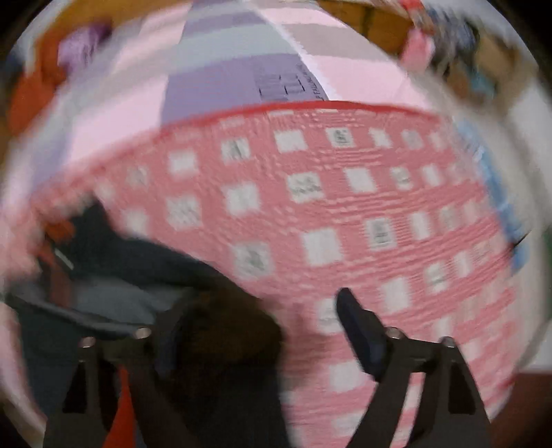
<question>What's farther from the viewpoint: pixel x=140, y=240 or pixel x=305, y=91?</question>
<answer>pixel x=305, y=91</answer>
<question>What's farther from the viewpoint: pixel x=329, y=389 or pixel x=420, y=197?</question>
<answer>pixel x=420, y=197</answer>
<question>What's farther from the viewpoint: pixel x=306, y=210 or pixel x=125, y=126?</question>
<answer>pixel x=125, y=126</answer>
